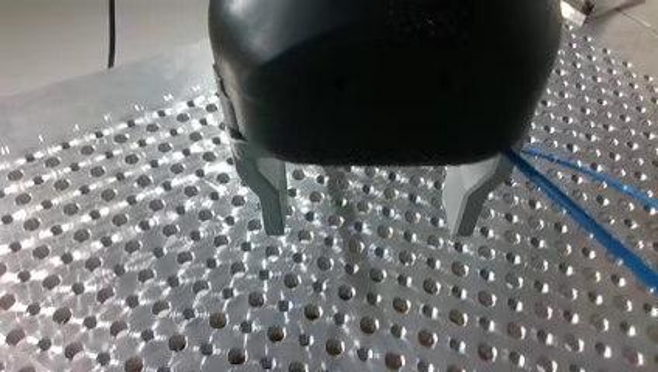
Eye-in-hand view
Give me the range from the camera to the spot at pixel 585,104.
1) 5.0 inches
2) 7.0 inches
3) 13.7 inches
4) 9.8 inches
3) 13.7 inches
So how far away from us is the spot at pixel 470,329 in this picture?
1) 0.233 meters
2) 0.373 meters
1) 0.233 meters
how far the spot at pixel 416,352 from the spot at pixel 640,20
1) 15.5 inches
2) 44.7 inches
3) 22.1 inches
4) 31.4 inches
1) 15.5 inches
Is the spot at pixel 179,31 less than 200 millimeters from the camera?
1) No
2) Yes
1) No
